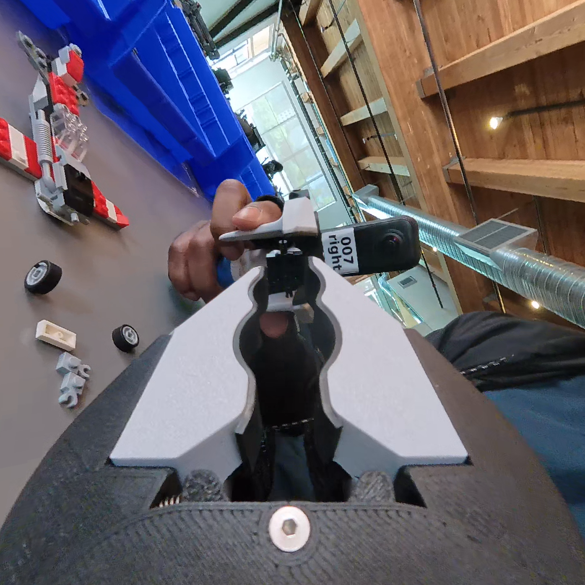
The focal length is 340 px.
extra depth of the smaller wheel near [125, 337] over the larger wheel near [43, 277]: 1.5 inches
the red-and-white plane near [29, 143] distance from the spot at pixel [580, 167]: 159.6 inches
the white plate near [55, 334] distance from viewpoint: 5.7 inches
